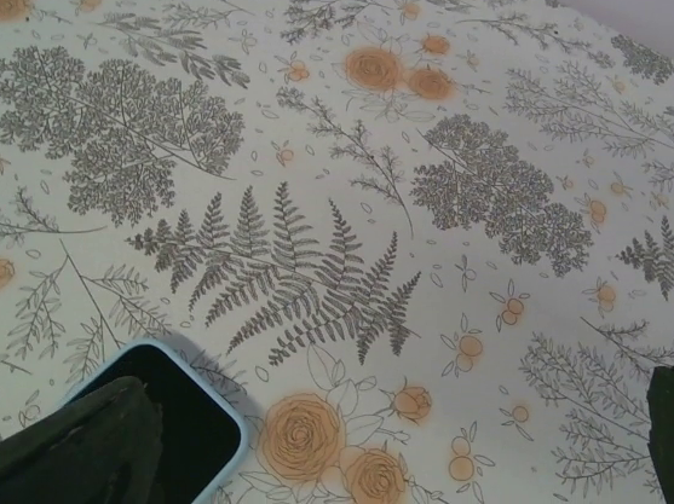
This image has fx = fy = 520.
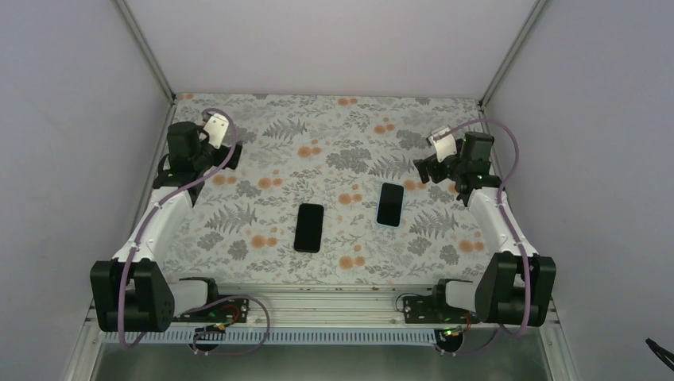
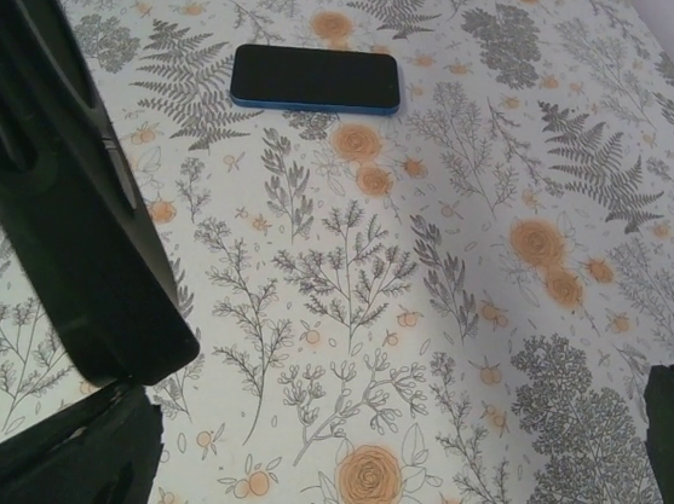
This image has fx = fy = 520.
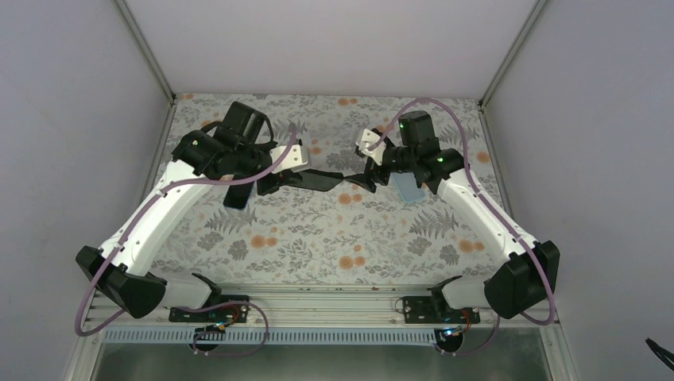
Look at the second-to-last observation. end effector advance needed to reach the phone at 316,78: 39.8 centimeters
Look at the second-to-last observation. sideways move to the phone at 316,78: left: 8.3 centimeters
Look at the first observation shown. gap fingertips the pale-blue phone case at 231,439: 17.0 centimeters
